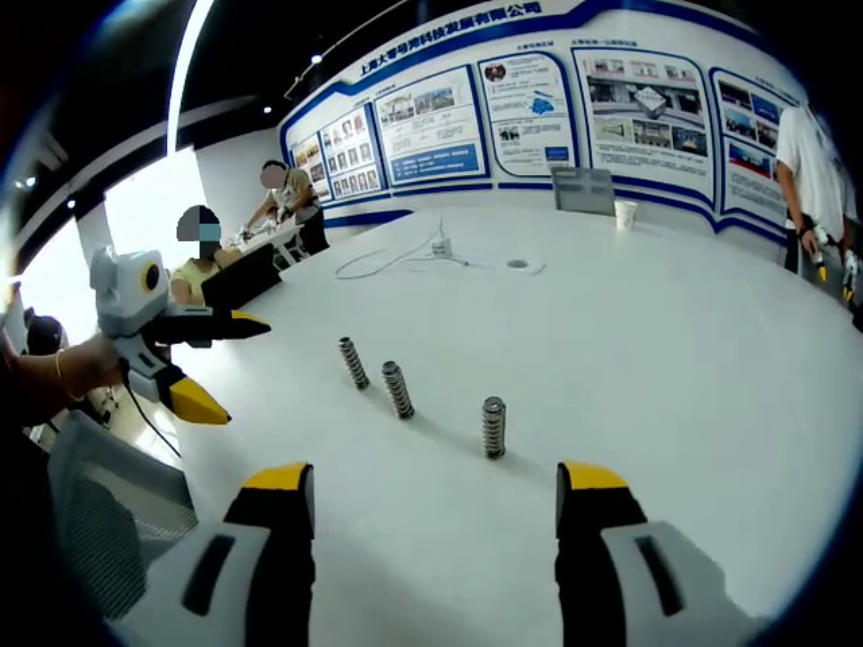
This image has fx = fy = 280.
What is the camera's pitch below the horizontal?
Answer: 31°.
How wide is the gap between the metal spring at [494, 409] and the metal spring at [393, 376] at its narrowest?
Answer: 7.6 cm.
